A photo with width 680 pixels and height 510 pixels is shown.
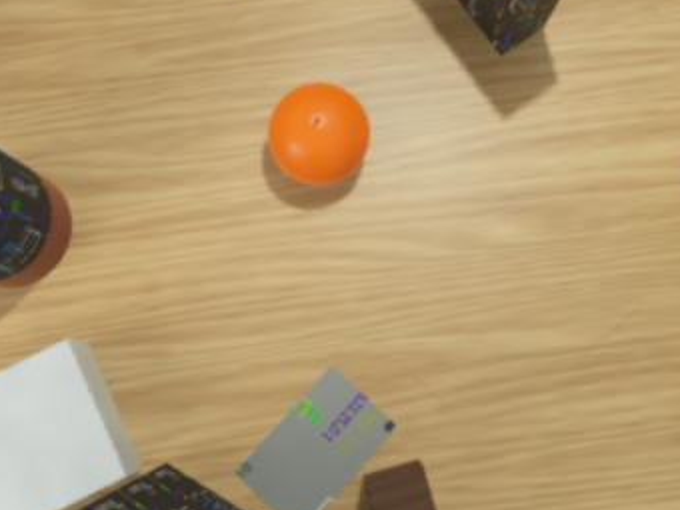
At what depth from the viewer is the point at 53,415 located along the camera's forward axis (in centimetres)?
50.5

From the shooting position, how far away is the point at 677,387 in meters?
0.545

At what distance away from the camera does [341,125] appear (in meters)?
0.509

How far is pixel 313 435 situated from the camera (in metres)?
0.542

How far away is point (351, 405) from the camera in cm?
54.4

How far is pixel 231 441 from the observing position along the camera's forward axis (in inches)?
21.36
